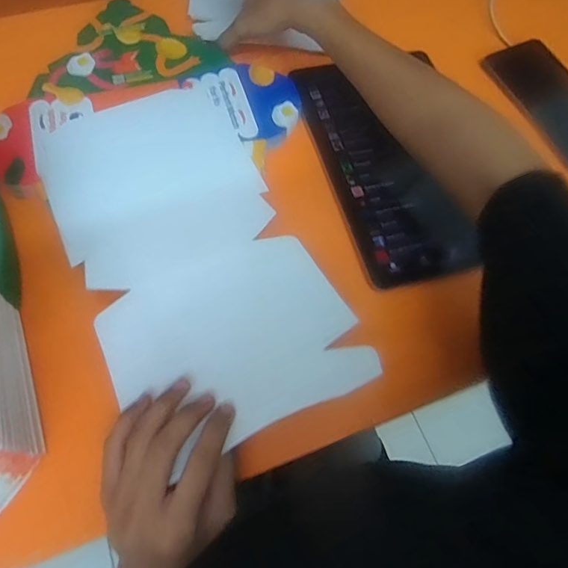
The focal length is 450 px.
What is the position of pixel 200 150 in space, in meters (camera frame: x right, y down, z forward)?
(-0.079, -0.126, 0.401)

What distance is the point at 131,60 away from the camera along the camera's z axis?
42.0 centimetres

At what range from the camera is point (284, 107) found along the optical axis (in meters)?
0.433

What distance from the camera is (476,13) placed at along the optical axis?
1.772 feet

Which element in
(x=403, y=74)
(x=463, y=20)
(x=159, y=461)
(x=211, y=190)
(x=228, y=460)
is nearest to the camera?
(x=159, y=461)

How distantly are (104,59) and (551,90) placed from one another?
0.494 meters

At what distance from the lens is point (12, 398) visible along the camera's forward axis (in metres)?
0.287

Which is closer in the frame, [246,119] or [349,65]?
[349,65]

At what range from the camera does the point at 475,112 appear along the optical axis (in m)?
0.322

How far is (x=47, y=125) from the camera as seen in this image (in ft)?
1.245

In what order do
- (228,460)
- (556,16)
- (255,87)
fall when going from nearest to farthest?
(228,460), (255,87), (556,16)

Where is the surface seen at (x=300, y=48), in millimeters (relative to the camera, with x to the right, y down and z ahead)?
(16, -258, 468)

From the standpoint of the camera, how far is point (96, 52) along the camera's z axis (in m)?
0.416

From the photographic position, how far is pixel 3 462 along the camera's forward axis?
0.272 metres

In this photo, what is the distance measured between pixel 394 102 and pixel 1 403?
352mm

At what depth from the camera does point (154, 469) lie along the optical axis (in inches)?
10.66

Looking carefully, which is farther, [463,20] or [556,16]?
[556,16]

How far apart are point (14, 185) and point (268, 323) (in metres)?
0.252

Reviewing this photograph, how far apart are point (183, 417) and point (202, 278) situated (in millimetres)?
116

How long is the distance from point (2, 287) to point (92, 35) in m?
0.287

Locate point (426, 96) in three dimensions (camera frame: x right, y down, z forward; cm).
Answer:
(10.3, -14.1, 33.6)

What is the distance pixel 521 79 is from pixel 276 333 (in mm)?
453

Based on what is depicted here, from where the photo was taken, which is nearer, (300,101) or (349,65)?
(349,65)
